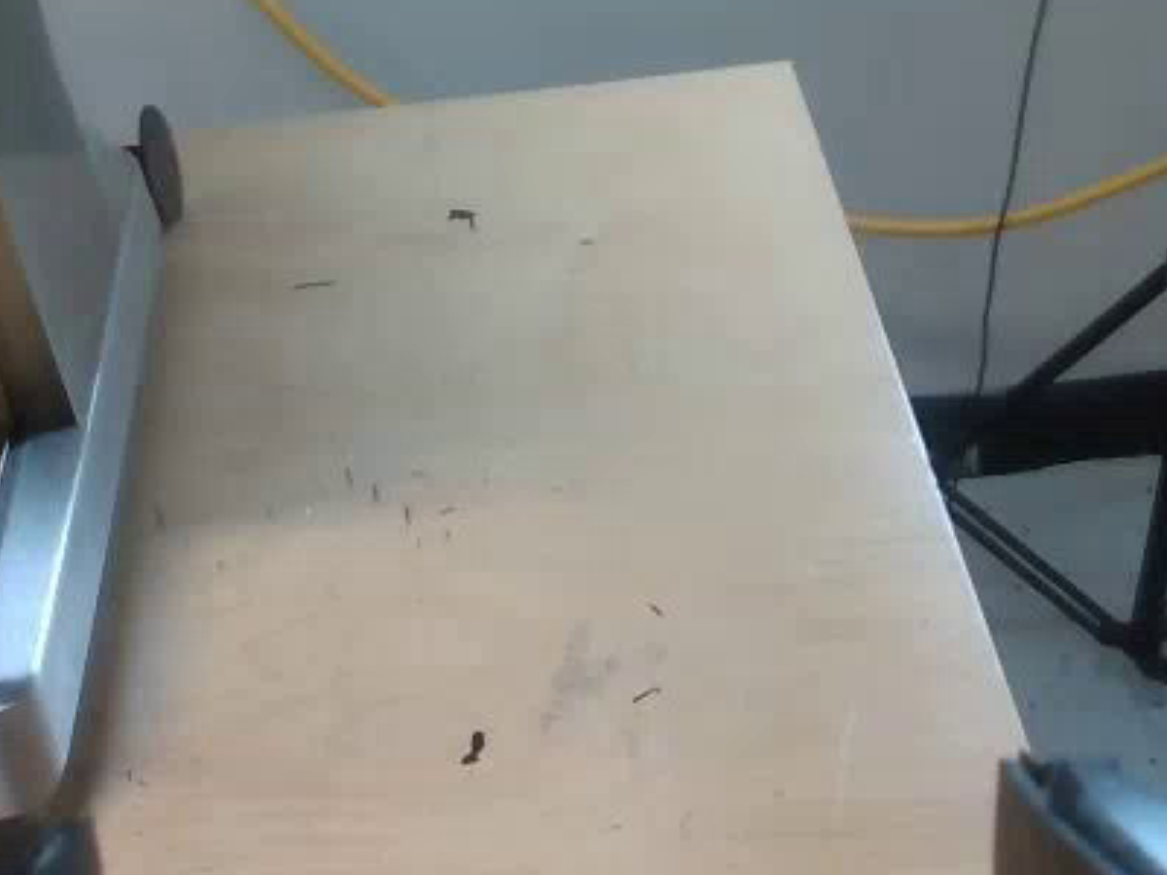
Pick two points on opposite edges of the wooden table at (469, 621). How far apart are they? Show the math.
Actual span ≈ 27.9 cm
Edges: (121, 620), (979, 623)
Span in pixels = √((979 - 121)² + (623 - 620)²) = 858 px
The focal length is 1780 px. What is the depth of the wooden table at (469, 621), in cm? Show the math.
Depth = focal length · actual span / span in pixels = 1780 · 27.9 / 858 = 57.9 cm
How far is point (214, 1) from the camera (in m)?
1.280
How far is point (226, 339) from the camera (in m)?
0.710
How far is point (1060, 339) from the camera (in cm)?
158.4
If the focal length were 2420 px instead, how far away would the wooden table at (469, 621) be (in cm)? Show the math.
Depth = focal length · actual span / span in pixels = 2420 · 27.9 / 858 = 78.7 cm
